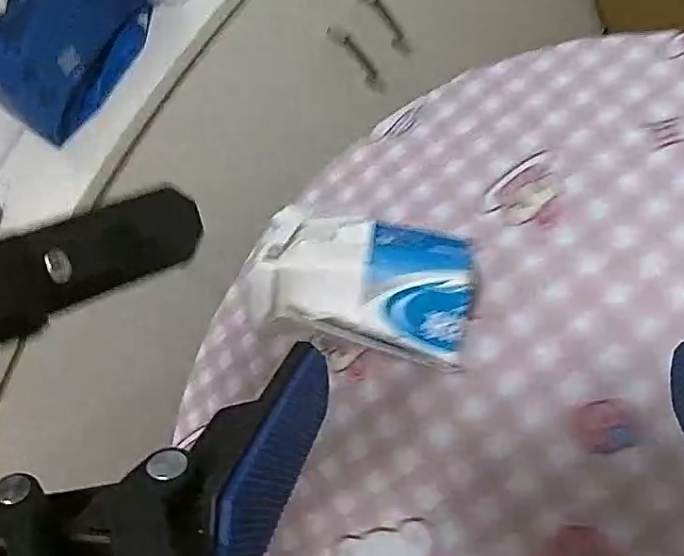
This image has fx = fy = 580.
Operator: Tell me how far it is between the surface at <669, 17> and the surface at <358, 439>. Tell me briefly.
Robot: That's roughly 41.9 inches.
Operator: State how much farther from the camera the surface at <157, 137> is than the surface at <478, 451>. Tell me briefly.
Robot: Around 12.7 inches deeper.
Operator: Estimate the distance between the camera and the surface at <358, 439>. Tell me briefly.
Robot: That's 13.3 inches.
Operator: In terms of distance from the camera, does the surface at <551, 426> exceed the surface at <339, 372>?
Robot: Nope.
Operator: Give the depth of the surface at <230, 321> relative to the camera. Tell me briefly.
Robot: 17.7 inches from the camera.
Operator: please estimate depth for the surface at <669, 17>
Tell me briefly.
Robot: Its depth is about 36.9 inches.
